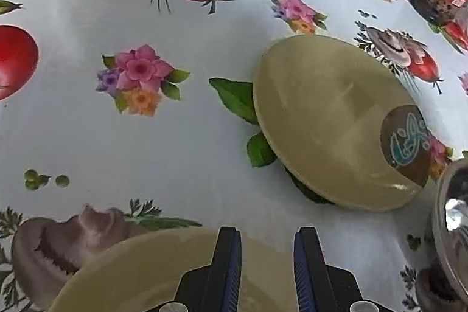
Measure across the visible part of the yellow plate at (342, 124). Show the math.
Real size ~ 14.6 cm
Edges: (268, 49), (414, 196)
Size in the image = sqrt((414 - 268)**2 + (196 - 49)**2) = 207 px
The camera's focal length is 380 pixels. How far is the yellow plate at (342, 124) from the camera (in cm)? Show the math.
Depth = focal length * real size / size in the image = 380 * 14.6 / 207 = 26.8 cm
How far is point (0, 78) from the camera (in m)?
0.189
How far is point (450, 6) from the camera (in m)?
0.428
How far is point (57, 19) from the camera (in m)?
0.226
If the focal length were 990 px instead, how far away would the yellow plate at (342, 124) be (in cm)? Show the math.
Depth = focal length * real size / size in the image = 990 * 14.6 / 207 = 69.8 cm
